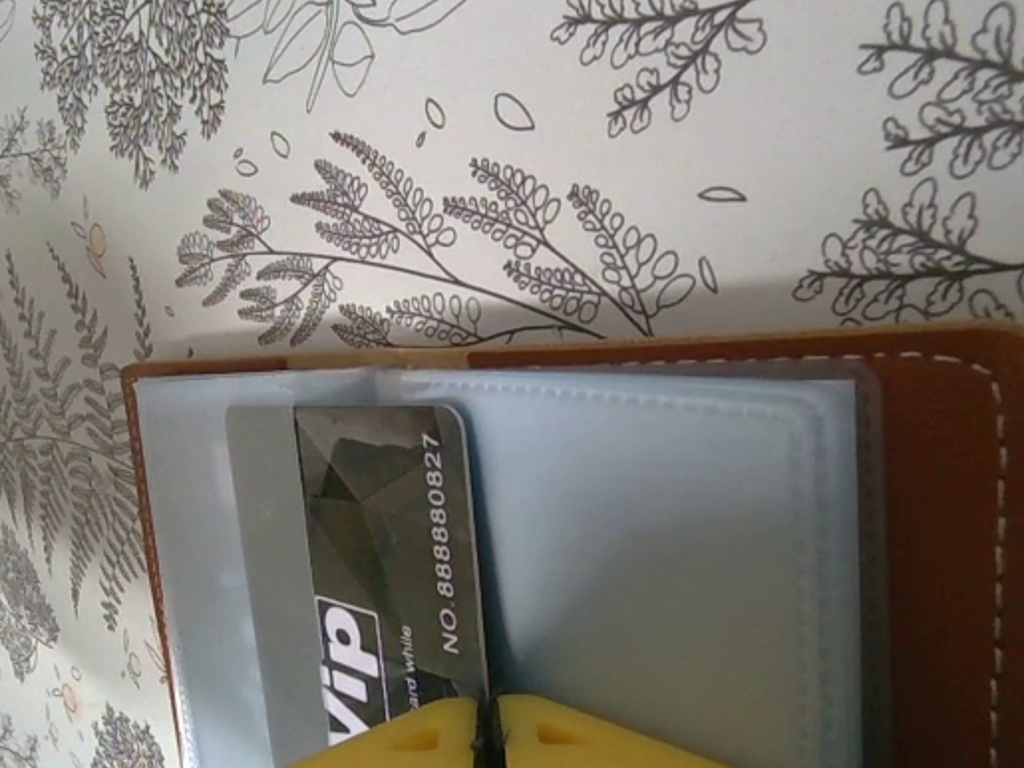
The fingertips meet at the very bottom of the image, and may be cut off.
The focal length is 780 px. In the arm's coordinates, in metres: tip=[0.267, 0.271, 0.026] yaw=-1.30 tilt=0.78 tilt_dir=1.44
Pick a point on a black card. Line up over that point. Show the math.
Black card: pixel (394, 538)
Spot straight below the gripper: (559, 690)
Gap right in the picture ≈ -0.016 m
Gap up in the picture ≈ 0.022 m
Picture right, in the arm's axes = (cos(yaw), sin(yaw)) = (cos(-1.30), sin(-1.30)) = (0.267, -0.964)
Picture up, in the arm's axes = (-sin(yaw), cos(yaw)) = (0.964, 0.267)
Move = gap right × picture right + gap up × picture up = -0.016 × (0.267, -0.964) + 0.022 × (0.964, 0.267) = (0.017, 0.021) m
Target = tip + move = (0.267, 0.271) + (0.017, 0.021) = (0.284, 0.292) m
Distance to move = √(0.017² + 0.021²) = 0.027 m
Lined up already (within 0.02 m)? 0.027 ≥ 0.02, so no
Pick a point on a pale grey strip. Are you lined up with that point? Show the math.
Pale grey strip: pixel (257, 558)
Spot straight below the gripper: (559, 690)
Gap right in the picture ≈ -0.050 m
Gap up in the picture ≈ 0.012 m
Picture right, in the arm's axes = (cos(yaw), sin(yaw)) = (cos(-1.30), sin(-1.30)) = (0.267, -0.964)
Picture up, in the arm's axes = (-sin(yaw), cos(yaw)) = (0.964, 0.267)
Move = gap right × picture right + gap up × picture up = -0.050 × (0.267, -0.964) + 0.012 × (0.964, 0.267) = (-0.002, 0.051) m
Target = tip + move = (0.267, 0.271) + (-0.002, 0.051) = (0.265, 0.322) m
Distance to move = √((-0.002)² + 0.051²) = 0.051 m
Lined up (within 0.02 m)? 0.051 ≥ 0.02, so no
